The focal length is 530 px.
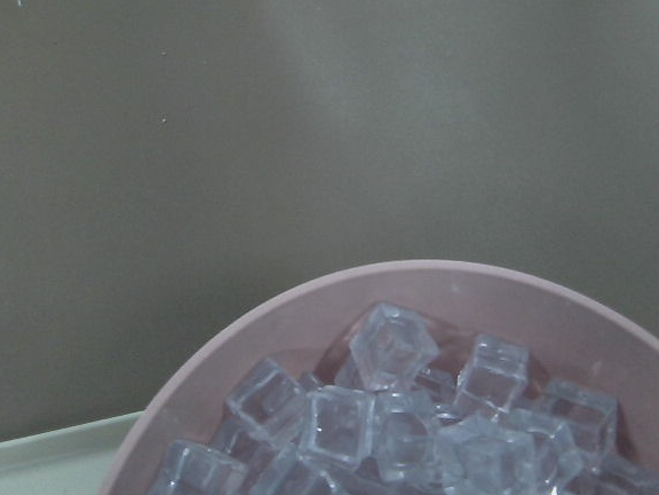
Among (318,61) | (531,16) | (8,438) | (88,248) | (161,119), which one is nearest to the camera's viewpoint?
(8,438)

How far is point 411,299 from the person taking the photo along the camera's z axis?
0.185 m

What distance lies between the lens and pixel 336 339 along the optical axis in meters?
0.191

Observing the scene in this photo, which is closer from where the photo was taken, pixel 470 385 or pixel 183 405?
pixel 183 405

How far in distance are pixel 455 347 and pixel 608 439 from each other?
0.190 ft

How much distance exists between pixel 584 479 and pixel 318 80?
0.268 meters

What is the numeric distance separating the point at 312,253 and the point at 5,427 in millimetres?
166

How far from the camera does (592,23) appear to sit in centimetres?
37.3

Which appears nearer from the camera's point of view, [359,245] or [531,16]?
[359,245]

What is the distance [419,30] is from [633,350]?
27.2cm

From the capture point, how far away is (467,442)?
6.68 inches

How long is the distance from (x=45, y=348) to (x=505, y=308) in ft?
0.713

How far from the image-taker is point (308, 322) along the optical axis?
18.0cm

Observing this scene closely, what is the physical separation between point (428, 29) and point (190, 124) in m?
0.177

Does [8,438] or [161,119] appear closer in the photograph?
[8,438]

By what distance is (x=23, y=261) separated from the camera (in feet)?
0.935

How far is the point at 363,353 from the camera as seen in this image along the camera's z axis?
0.189 metres

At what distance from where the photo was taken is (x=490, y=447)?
6.63 inches

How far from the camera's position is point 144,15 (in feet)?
1.216

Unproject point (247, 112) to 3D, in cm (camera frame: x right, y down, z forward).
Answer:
(-5.1, -8.4, 33.2)

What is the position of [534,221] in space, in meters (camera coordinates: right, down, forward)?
(0.116, -0.015, 0.298)

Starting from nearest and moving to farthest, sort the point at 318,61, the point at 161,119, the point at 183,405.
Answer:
the point at 183,405
the point at 161,119
the point at 318,61

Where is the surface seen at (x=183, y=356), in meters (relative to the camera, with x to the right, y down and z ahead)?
(-0.071, 0.053, 0.262)
